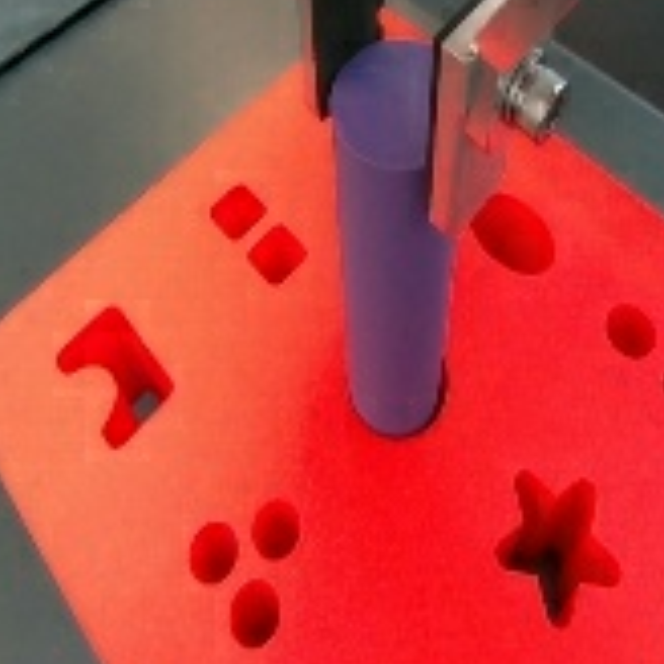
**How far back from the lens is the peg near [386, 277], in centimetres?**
Roughly 15.8 centimetres

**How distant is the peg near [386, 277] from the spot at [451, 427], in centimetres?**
Roughly 7.1 centimetres

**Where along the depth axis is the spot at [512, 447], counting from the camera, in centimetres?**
Roughly 21.0 centimetres

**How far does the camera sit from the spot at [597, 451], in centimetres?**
Roughly 20.8 centimetres

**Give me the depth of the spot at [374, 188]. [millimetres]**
Roughly 138 millimetres

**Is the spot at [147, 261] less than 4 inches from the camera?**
No

